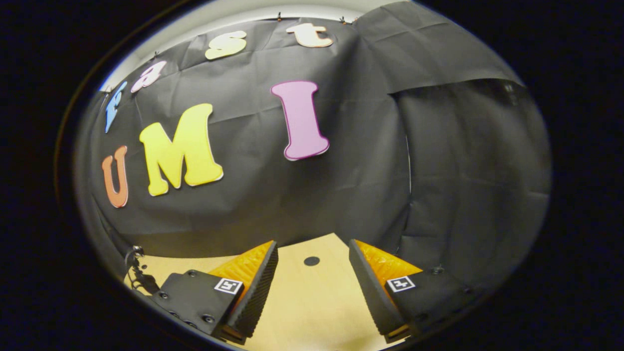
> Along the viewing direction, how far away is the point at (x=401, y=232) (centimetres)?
68.6
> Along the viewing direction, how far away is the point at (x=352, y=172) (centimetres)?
59.8
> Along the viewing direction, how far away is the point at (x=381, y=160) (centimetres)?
59.7
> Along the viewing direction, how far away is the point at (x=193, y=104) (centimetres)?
39.5
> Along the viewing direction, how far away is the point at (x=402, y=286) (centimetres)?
5.1
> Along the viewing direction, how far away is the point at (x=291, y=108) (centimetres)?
46.6
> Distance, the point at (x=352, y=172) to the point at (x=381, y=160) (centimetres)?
13.6
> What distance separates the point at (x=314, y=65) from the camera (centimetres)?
49.1
